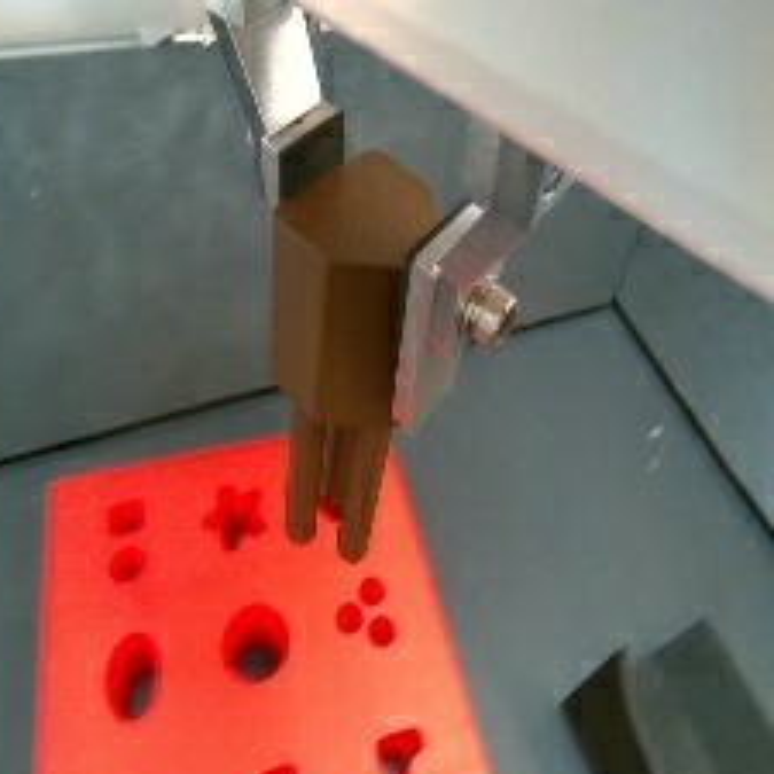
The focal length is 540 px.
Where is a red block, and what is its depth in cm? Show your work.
Location: (239, 689)
Edges: (39, 658), (455, 658)
Apparent size = 455 - 39 = 416 px
True size ≈ 23.5 cm
Depth = focal length · true size / apparent size = 540 · 23.5 / 416 = 30.5 cm
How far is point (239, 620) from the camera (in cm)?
32.1
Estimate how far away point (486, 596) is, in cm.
39.2
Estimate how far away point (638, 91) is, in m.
0.063
